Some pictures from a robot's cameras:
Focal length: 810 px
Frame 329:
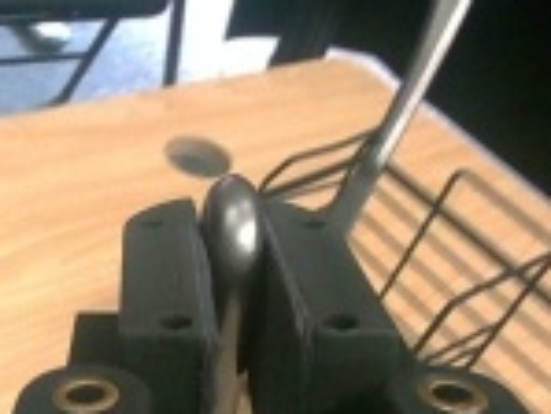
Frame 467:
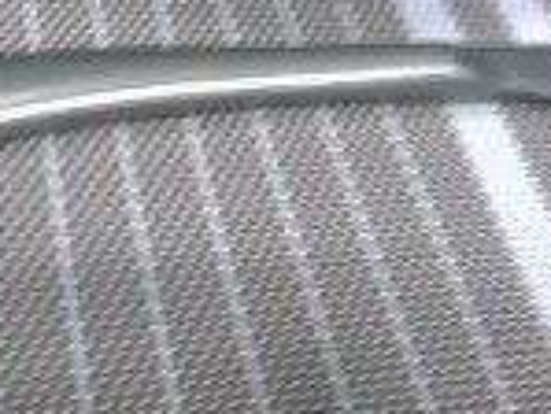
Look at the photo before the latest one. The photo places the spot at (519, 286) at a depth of 58 centimetres.
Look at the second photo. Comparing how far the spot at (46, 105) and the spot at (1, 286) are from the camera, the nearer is the spot at (1, 286).
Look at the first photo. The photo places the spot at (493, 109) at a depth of 165 centimetres.
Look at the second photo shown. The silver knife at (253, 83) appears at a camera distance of 15 centimetres.
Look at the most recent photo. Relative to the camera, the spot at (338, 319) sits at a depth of 13 centimetres.
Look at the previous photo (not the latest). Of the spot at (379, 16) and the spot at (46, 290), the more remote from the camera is the spot at (379, 16).
